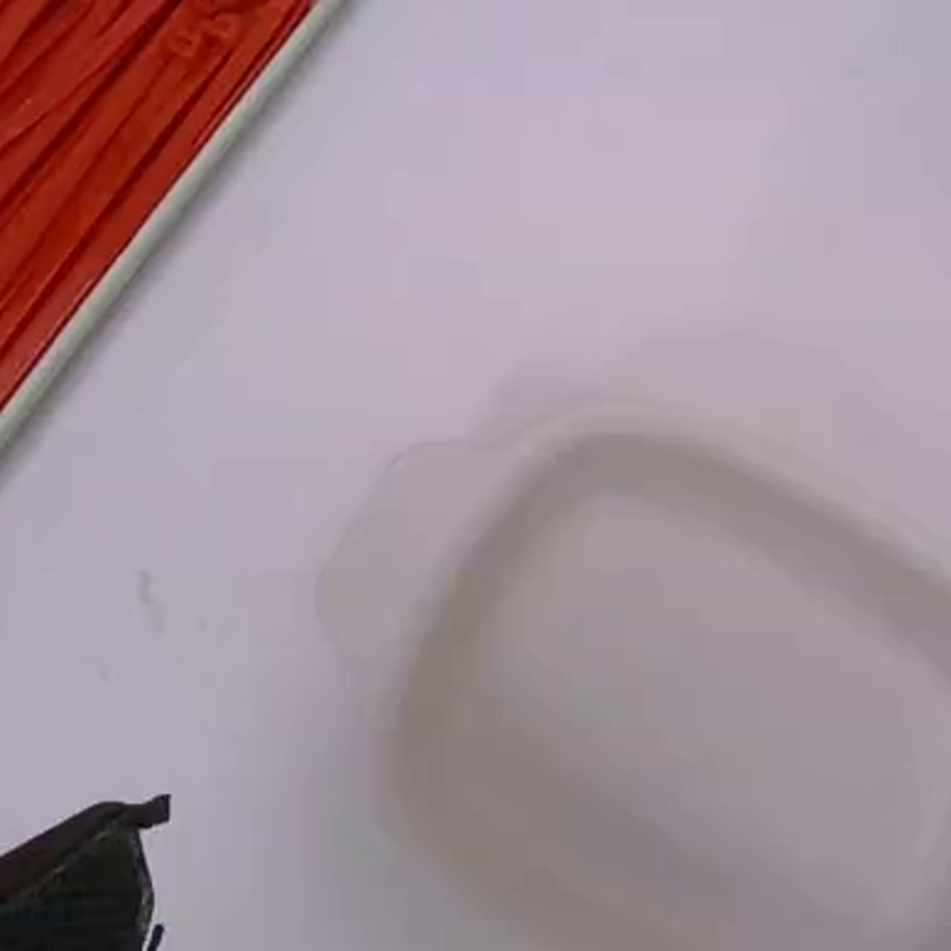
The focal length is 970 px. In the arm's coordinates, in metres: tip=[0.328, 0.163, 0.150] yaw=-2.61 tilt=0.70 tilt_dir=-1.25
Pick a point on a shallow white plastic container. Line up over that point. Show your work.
Shallow white plastic container: pixel (729, 726)
Going straight down, the gripper lands at: (504, 769)
Error right in the image: about 0.067 m
Error up in the image: about 0.011 m
Image right, in the arm's axes = (cos(yaw), sin(yaw)) = (cos(-2.61), sin(-2.61)) = (-0.862, -0.507)
Image up, in the arm's axes = (-sin(yaw), cos(yaw)) = (0.507, -0.862)
Move = error right * image right + error up * image up = 0.067 * (-0.862, -0.507) + 0.011 * (0.507, -0.862) = (-0.052, -0.043) m
New position = tip + move = (0.328, 0.163) + (-0.052, -0.043) = (0.276, 0.120) m
Distance to move = sqrt((-0.052)^2 + (-0.043)^2) = 0.067 m
Lined up already (within 0.02 m)? 0.067 >= 0.02, so no
